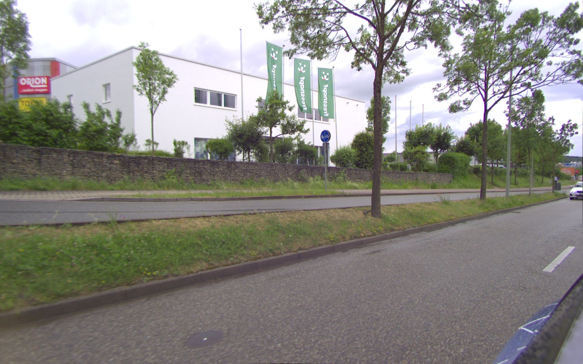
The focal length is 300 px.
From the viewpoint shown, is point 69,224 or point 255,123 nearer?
point 69,224

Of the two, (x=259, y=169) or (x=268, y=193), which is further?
(x=259, y=169)

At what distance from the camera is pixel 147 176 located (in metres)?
13.3

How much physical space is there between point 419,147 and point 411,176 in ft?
13.6

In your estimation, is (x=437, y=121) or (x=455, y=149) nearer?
(x=437, y=121)

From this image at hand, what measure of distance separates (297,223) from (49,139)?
37.0 ft

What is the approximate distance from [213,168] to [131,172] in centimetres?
380

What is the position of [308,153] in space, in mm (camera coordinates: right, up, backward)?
(1486, 1739, -21550)

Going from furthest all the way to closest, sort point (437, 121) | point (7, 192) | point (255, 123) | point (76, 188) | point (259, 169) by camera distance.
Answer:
point (437, 121)
point (255, 123)
point (259, 169)
point (76, 188)
point (7, 192)

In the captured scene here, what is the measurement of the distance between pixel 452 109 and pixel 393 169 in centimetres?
1014

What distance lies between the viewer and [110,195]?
9122 mm

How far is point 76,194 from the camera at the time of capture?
9298mm

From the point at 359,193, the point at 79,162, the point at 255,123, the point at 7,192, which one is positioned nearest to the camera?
the point at 7,192

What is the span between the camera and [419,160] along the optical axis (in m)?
29.6

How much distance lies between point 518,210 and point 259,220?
14.5 metres

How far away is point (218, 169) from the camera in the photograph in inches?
621

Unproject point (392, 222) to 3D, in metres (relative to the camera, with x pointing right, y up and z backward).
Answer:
(3.01, -1.22, -8.63)

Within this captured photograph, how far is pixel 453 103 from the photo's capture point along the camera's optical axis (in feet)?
54.1

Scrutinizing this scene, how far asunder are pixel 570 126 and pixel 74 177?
1450 inches

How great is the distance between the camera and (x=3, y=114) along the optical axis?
11.3 metres

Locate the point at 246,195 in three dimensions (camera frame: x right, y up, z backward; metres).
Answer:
(-1.55, -0.61, -11.43)

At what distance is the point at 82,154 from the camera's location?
476 inches

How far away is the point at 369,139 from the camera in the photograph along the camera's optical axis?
2483 cm
